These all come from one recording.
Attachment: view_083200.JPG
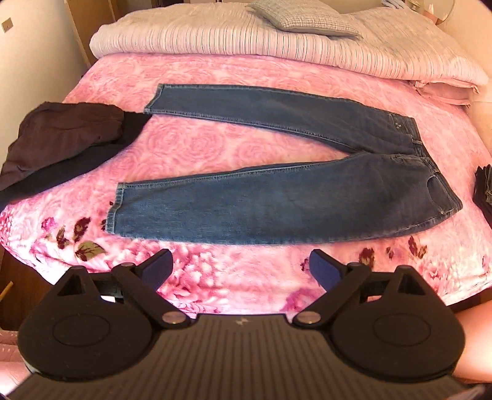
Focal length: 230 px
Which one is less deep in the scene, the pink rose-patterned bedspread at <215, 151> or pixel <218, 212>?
Pixel <218, 212>.
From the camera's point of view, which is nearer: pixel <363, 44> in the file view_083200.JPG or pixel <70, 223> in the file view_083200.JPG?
Pixel <70, 223> in the file view_083200.JPG.
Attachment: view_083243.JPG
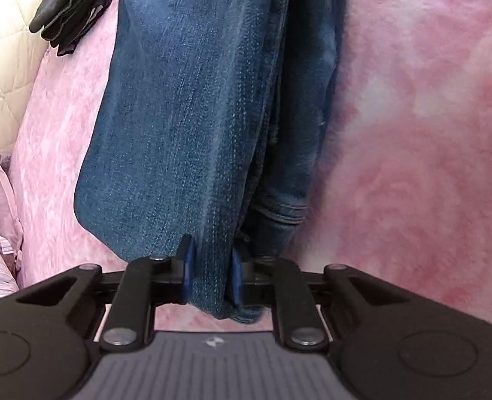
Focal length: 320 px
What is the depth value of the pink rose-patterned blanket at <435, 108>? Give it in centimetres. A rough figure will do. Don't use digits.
Twelve centimetres.
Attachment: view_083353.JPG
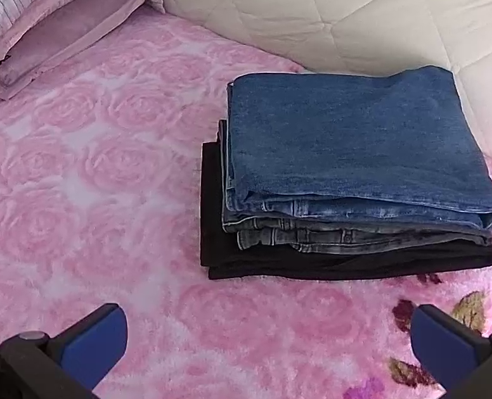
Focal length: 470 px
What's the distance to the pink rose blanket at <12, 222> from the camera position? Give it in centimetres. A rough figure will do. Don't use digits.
Sixty-one centimetres.
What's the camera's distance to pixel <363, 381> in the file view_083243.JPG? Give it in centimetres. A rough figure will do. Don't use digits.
Five centimetres.
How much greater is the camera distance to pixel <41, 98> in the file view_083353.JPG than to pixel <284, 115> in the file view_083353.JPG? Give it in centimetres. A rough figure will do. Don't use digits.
Twenty centimetres.
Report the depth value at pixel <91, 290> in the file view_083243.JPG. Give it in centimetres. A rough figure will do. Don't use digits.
Eight centimetres.
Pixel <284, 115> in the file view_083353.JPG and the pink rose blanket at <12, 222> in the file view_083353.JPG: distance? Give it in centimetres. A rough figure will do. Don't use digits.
Forty centimetres.
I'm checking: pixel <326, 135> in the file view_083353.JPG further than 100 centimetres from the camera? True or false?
False.
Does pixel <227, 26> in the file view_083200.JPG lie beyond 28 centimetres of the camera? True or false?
True.
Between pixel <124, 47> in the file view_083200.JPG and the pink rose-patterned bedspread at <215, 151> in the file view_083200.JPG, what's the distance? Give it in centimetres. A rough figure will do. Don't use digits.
Seventy-one centimetres.
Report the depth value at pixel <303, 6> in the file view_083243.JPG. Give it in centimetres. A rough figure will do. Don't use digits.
Fifteen centimetres.
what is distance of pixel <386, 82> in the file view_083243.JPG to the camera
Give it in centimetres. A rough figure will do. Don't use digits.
Fourteen centimetres.
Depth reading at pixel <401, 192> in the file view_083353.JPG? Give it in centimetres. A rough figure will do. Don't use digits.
Fifty-two centimetres.
